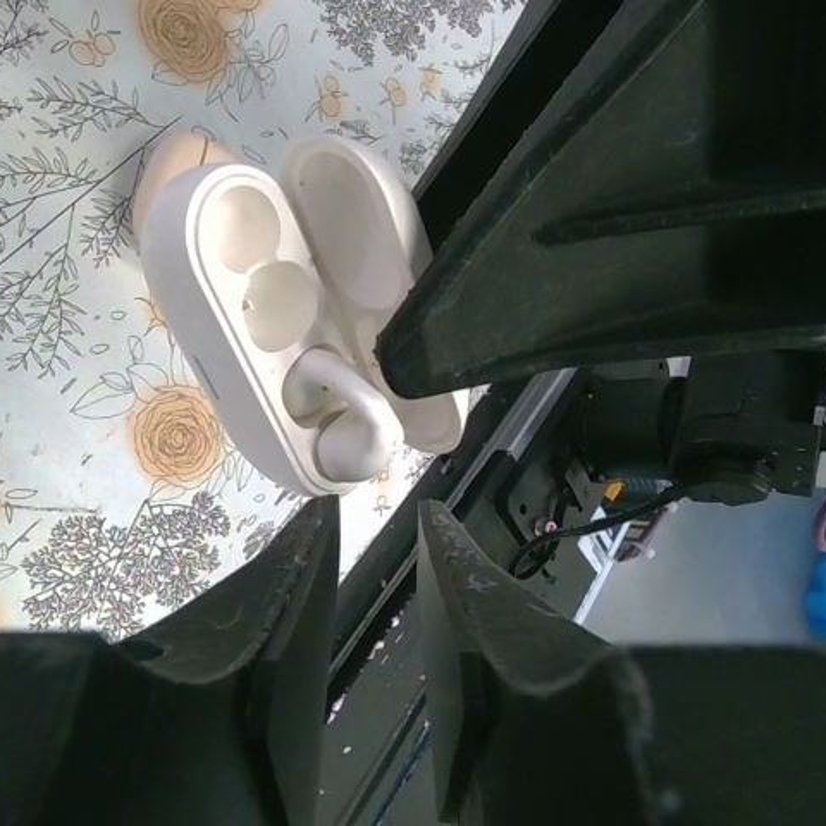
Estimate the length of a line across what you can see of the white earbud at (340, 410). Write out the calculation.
Real size ≈ 2.5 cm
Edges: (308, 352), (375, 474)
Size in the image = √((375 - 308)² + (474 - 352)²) = 139 px
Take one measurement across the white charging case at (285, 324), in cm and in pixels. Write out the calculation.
Real size ≈ 4.1 cm
Edges: (187, 357), (411, 283)
Size in the image = √((411 - 187)² + (357 - 283)²) = 236 px
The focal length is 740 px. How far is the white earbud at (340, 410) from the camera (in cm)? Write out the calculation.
Distance from the camera = focal length · real size / size in the image = 740 · 2.5 / 139 = 13.3 cm
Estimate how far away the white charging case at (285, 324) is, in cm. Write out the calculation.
Distance from the camera = focal length · real size / size in the image = 740 · 4.1 / 236 = 12.9 cm
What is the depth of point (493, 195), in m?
0.116
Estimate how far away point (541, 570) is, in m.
0.447
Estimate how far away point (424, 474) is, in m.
0.398
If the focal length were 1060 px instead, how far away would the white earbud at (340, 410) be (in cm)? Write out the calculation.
Distance from the camera = focal length · real size / size in the image = 1060 · 2.5 / 139 = 19.1 cm
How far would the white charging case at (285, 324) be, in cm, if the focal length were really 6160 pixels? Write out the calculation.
Distance from the camera = focal length · real size / size in the image = 6160 · 4.1 / 236 = 107.0 cm
